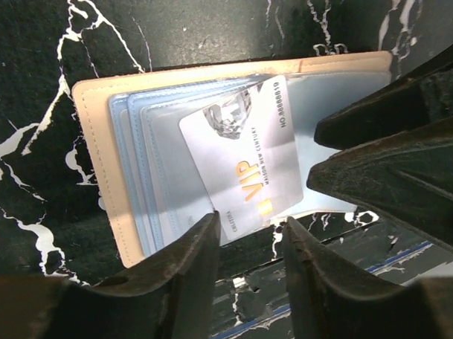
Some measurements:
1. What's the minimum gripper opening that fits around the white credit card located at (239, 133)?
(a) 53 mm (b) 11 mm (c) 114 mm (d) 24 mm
a
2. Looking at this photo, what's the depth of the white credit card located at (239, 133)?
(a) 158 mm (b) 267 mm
a
